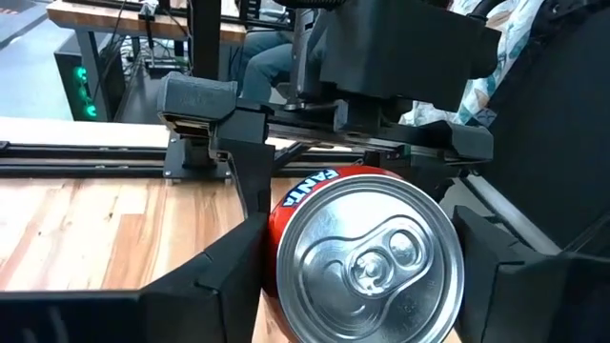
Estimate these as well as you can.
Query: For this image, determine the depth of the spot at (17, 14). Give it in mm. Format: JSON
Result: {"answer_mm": 3135}
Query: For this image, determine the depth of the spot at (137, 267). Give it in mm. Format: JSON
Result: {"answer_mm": 431}
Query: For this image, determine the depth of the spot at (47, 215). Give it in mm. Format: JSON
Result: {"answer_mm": 466}
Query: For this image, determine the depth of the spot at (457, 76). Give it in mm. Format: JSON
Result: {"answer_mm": 118}
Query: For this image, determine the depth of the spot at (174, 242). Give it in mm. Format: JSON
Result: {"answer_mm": 473}
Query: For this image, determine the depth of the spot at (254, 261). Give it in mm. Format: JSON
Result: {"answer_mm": 72}
